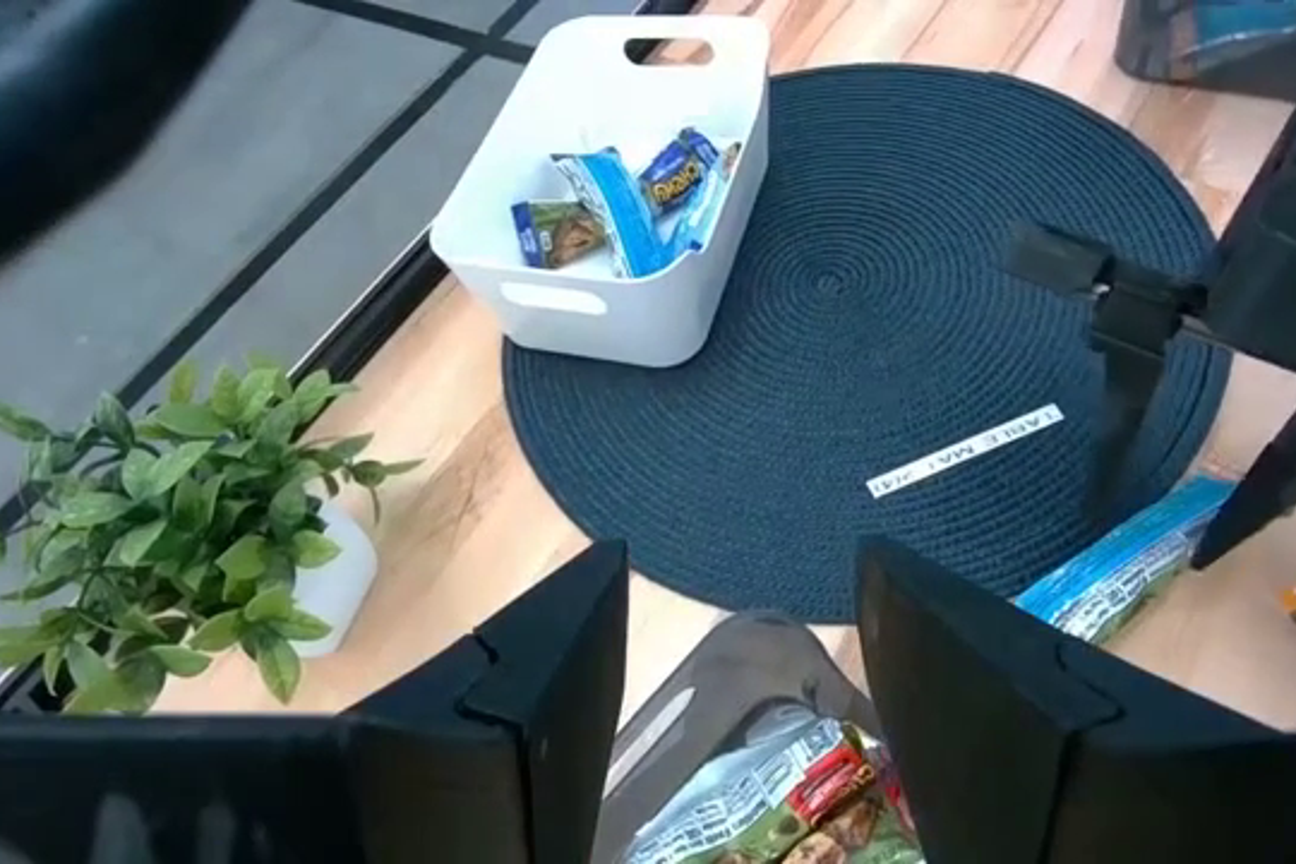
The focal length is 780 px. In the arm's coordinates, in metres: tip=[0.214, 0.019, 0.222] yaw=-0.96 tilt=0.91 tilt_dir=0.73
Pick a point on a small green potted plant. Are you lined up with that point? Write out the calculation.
Small green potted plant: at (176, 531)
Going straight down, the gripper lands at: (792, 779)
Gap right in the image ≈ -0.210 m
Gap up in the image ≈ 0.075 m
Image right, in the arm's axes = (cos(yaw), sin(yaw)) = (cos(-0.96), sin(-0.96)) = (0.574, -0.819)
Image up, in the arm's axes = (-sin(yaw), cos(yaw)) = (0.819, 0.574)
Move = gap right × image right + gap up × image up = -0.210 × (0.574, -0.819) + 0.075 × (0.819, 0.574) = (-0.059, 0.215) m
Target = tip + move = (0.214, 0.019) + (-0.059, 0.215) = (0.155, 0.234) m
Length of the move = √((-0.059)² + 0.215²) = 0.223 m
Lined up (within 0.02 m)? 0.223 ≥ 0.02, so no
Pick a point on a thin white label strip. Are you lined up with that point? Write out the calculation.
Thin white label strip: at (1035, 421)
Going straight down, the gripper lands at: (792, 779)
Gap right in the image ≈ 0.126 m
Gap up in the image ≈ 0.159 m
Image right, in the arm's axes = (cos(yaw), sin(yaw)) = (cos(-0.96), sin(-0.96)) = (0.574, -0.819)
Image up, in the arm's axes = (-sin(yaw), cos(yaw)) = (0.819, 0.574)
Move = gap right × image right + gap up × image up = 0.126 × (0.574, -0.819) + 0.159 × (0.819, 0.574) = (0.203, -0.012) m
Target = tip + move = (0.214, 0.019) + (0.203, -0.012) = (0.417, 0.007) m
Length of the move = √(0.203² + (-0.012)²) = 0.203 m
Lined up (within 0.02 m)? 0.203 ≥ 0.02, so no
